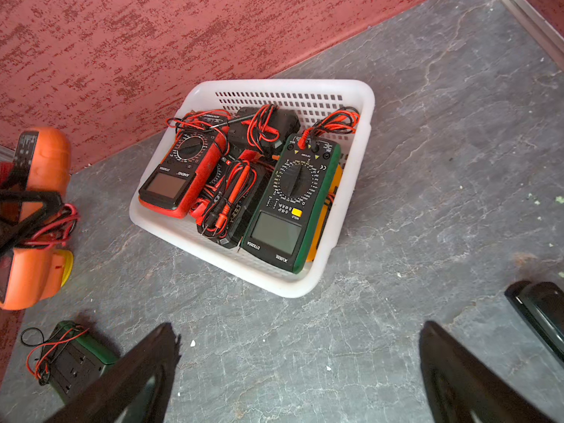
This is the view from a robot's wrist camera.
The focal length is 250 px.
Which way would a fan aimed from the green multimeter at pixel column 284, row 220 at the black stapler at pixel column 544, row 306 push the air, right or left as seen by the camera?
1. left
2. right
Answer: 2. right
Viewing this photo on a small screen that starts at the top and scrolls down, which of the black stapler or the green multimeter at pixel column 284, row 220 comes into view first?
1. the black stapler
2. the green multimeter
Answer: 2. the green multimeter
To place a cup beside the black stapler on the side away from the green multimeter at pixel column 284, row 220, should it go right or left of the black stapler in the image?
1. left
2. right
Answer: 2. right
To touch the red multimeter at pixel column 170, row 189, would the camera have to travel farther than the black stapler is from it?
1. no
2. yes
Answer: 2. yes
